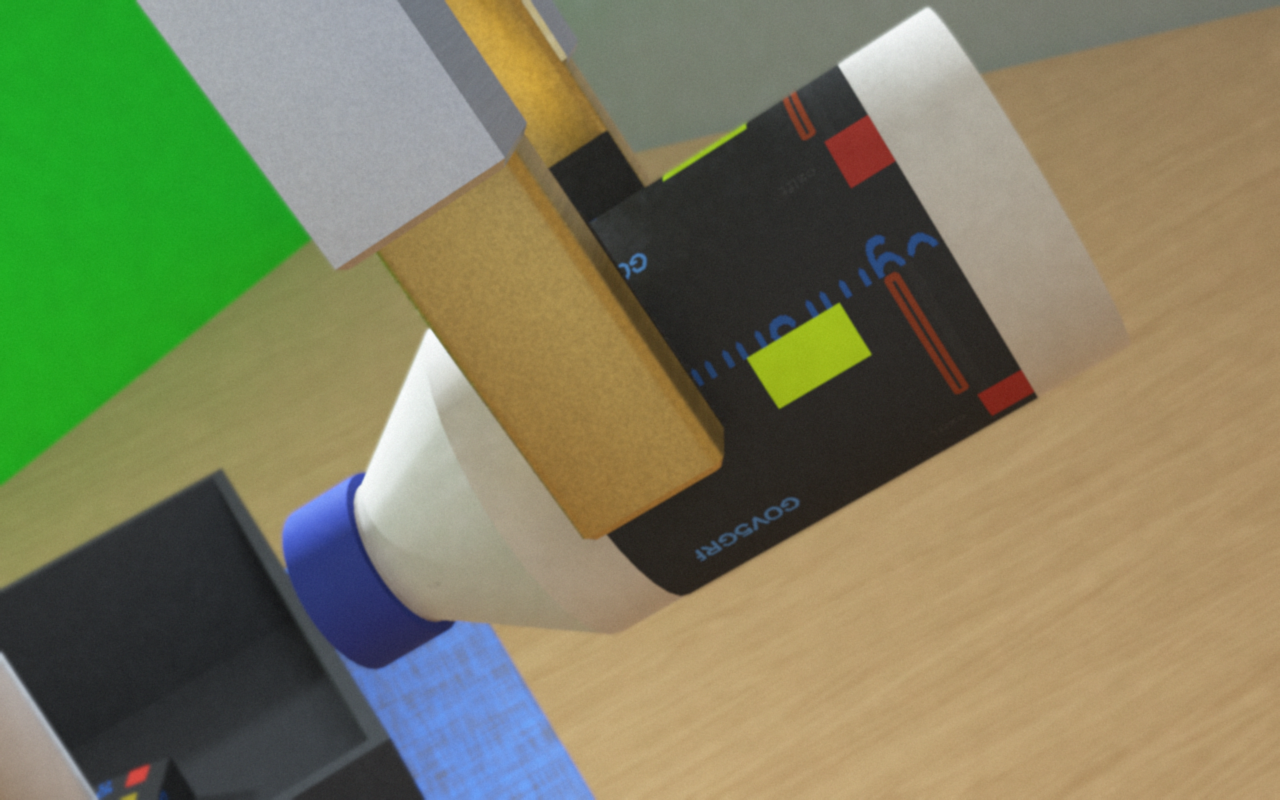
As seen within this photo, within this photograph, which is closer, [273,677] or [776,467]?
[776,467]

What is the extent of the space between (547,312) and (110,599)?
33.36 inches

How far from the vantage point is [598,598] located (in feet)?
0.734

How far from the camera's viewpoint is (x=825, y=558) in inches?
85.33

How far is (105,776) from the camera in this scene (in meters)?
0.929

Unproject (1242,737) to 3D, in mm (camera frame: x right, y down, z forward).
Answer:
(629, 352, 1580)

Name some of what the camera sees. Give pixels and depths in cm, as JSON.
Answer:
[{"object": "bottle", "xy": [798, 324], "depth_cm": 20.5}]

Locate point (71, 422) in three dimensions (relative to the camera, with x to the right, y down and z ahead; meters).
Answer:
(-1.534, 0.061, 4.085)

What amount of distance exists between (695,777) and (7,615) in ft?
3.533

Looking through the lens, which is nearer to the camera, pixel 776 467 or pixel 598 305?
pixel 598 305

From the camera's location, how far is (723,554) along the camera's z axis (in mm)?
224

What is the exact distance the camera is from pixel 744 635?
207.6cm

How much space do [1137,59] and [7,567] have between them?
2806mm

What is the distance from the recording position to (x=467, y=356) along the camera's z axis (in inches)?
7.56

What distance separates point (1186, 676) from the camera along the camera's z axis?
1.689 m

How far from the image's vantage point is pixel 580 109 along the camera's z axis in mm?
254

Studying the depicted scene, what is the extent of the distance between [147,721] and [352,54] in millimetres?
884

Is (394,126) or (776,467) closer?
(394,126)
